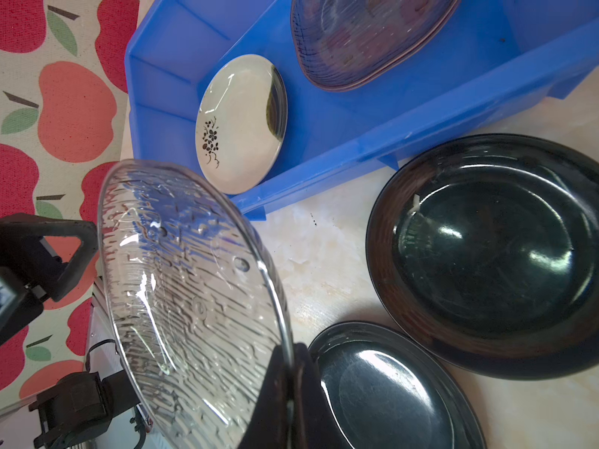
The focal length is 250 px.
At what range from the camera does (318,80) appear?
227 millimetres

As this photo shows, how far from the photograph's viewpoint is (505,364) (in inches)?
6.70

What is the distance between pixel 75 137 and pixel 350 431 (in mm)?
696

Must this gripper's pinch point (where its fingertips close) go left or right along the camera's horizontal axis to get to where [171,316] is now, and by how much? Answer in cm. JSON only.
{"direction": "left", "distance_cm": 7.1}

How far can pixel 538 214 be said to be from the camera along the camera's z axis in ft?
0.544

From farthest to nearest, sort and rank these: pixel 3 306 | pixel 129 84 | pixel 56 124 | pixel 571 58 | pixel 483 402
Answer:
pixel 56 124
pixel 129 84
pixel 483 402
pixel 3 306
pixel 571 58

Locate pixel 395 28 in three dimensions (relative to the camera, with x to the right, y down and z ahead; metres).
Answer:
(0.072, -0.140, 0.190)

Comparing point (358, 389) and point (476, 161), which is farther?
point (358, 389)

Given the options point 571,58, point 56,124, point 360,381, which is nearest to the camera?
point 571,58

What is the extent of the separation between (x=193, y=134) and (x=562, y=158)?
366mm

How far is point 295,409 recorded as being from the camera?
0.069m

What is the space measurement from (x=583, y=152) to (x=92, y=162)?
2.518ft

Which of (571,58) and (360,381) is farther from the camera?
(360,381)

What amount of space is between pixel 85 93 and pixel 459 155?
2.267ft

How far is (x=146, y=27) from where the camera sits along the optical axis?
0.893ft

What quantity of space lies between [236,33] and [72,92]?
1.419 feet

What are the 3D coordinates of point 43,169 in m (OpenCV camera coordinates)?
(-0.529, -0.107, 0.491)

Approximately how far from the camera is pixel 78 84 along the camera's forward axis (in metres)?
0.491

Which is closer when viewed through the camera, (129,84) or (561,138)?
(561,138)

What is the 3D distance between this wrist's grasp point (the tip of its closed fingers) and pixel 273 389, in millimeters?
26

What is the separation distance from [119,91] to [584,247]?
0.766 meters

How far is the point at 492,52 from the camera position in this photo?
178 millimetres

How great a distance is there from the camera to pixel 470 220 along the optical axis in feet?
0.619

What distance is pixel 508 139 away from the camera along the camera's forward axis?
16.5 centimetres

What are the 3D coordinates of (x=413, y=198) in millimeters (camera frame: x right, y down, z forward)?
(91, -20, 205)

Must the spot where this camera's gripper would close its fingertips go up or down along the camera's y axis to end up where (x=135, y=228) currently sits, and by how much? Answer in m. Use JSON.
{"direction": "up", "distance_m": 0.045}

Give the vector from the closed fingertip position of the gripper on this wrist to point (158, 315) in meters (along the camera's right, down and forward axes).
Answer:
(-0.082, 0.006, 0.057)
